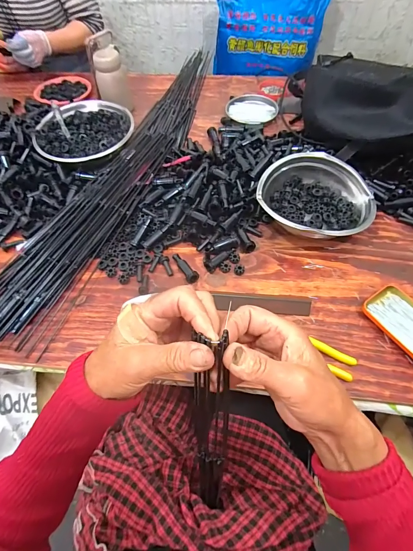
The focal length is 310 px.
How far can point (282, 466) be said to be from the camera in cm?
49.8

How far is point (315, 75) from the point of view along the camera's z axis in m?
0.636

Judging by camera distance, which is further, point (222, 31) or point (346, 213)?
point (222, 31)

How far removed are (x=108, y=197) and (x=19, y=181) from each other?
0.203 metres

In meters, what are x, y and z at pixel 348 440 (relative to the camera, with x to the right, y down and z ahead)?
(0.112, 0.130, 0.243)

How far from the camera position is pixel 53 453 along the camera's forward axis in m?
0.273

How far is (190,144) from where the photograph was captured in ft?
2.461

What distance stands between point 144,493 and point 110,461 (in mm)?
85

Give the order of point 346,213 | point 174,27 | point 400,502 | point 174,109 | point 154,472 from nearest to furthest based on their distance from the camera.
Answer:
point 400,502 < point 154,472 < point 346,213 < point 174,109 < point 174,27

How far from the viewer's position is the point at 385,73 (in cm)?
57.7

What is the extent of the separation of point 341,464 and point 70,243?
527 millimetres

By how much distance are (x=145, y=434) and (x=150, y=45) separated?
1.969 m

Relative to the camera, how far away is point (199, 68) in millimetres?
1010

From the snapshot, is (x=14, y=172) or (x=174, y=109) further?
(x=174, y=109)

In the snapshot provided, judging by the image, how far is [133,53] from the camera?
176.9 cm

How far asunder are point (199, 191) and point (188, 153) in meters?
0.126

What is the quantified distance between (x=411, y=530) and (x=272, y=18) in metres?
1.767

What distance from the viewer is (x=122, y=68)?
806mm

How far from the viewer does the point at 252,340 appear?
0.911ft

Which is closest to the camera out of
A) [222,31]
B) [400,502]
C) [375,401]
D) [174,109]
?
[400,502]

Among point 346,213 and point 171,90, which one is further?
point 171,90

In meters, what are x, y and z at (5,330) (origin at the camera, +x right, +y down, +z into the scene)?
(-0.330, 0.090, 0.507)

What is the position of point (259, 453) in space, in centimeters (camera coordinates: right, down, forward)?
(8.5, 28.7, 50.0)
